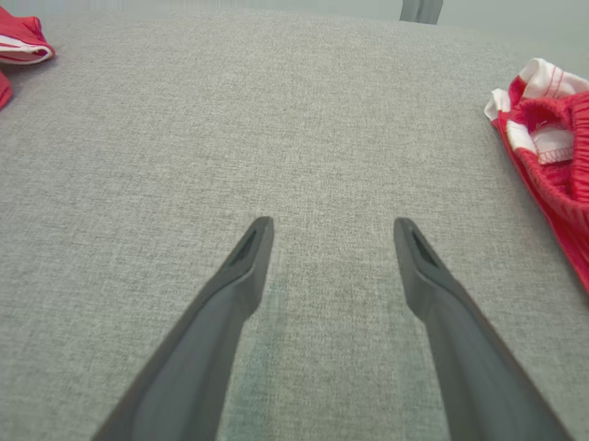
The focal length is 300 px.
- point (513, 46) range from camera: 25.7cm.
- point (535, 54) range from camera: 24.5cm.
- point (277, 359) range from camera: 11.5cm.
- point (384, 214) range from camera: 14.4cm.
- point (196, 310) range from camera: 7.0cm.
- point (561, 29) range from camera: 50.8cm.
